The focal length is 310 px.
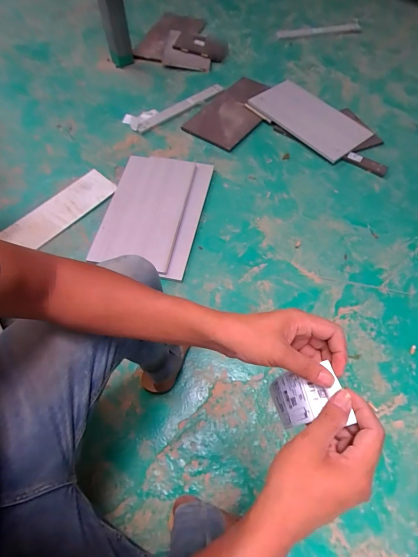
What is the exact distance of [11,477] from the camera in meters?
0.398

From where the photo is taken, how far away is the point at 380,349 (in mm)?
1005

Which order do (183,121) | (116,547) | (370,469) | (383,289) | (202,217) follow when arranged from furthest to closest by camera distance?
(183,121) > (202,217) > (383,289) > (116,547) > (370,469)

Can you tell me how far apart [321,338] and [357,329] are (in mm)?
753

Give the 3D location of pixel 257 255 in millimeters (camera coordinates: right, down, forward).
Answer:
(182, -88, 1183)

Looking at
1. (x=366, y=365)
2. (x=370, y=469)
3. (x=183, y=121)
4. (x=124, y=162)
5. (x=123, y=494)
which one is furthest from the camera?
(x=183, y=121)

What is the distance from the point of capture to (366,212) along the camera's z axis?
126.6 cm

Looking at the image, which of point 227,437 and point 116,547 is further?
point 227,437

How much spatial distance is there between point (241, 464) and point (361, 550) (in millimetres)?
341

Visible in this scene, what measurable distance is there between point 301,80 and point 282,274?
1.355 metres

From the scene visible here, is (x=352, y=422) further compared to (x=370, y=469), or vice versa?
(x=352, y=422)

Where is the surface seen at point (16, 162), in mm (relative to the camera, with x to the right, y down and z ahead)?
(-928, -559, 1506)

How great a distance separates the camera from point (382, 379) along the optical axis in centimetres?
95.7

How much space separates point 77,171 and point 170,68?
1114 millimetres

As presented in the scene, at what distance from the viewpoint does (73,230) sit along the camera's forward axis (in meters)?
1.246

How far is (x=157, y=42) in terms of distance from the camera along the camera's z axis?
2.179 meters

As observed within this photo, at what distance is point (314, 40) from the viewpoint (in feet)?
6.721

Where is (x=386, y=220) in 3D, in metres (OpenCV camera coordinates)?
(0.706, -0.230, 1.239)

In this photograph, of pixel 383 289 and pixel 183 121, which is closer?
pixel 383 289

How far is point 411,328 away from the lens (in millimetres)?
1037

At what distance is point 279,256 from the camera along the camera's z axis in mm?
1172

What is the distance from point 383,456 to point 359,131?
1.334 m

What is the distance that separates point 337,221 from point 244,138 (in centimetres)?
63.0
